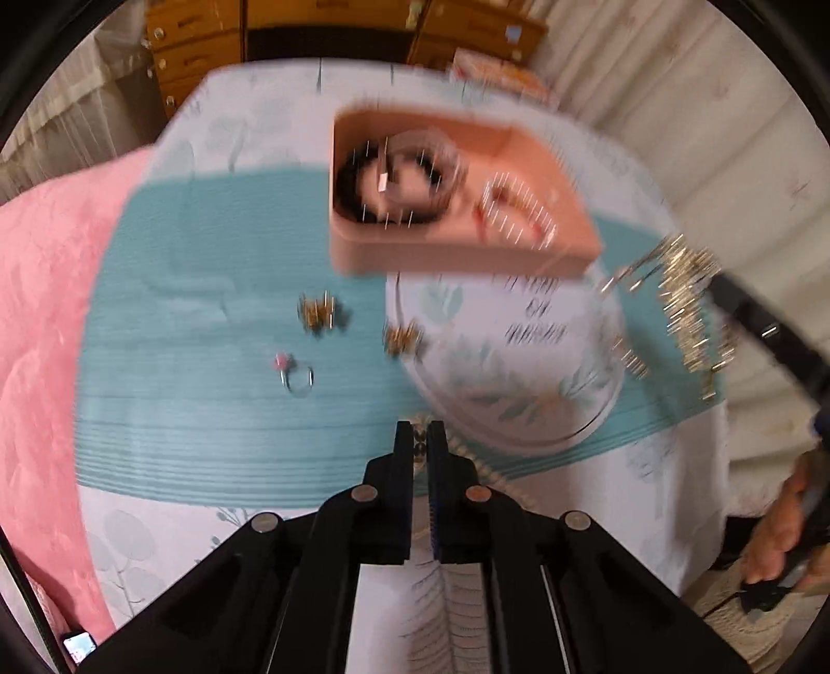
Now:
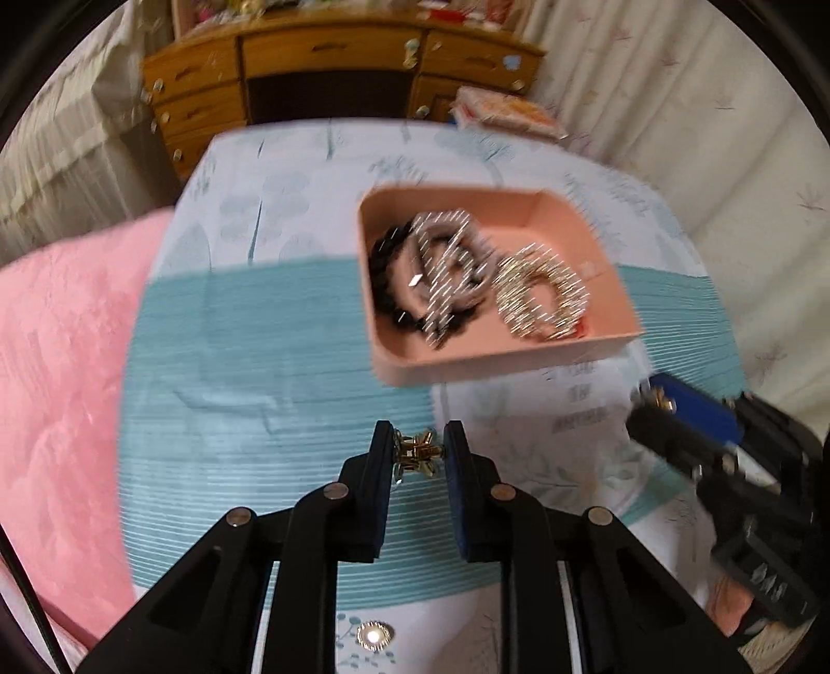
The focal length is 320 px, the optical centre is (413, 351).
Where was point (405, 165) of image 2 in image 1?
[386, 96]
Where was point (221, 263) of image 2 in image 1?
[204, 170]
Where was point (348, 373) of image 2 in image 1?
[308, 262]
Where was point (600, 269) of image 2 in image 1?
[564, 196]
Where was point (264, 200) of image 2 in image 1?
[250, 121]
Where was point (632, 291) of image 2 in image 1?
[602, 233]
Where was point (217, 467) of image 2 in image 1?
[172, 350]
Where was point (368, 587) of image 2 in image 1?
[306, 483]
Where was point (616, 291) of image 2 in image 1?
[579, 215]
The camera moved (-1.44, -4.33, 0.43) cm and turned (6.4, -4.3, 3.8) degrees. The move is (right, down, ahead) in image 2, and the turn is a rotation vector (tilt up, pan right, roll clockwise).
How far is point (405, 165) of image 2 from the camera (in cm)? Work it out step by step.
Match in image 1: (386, 96)
Lens distortion: too large to triangulate
Estimated depth ≈ 27.1 cm
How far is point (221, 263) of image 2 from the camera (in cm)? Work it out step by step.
Match in image 1: (204, 170)
Lens distortion: too large to triangulate
Estimated depth ≈ 20.4 cm
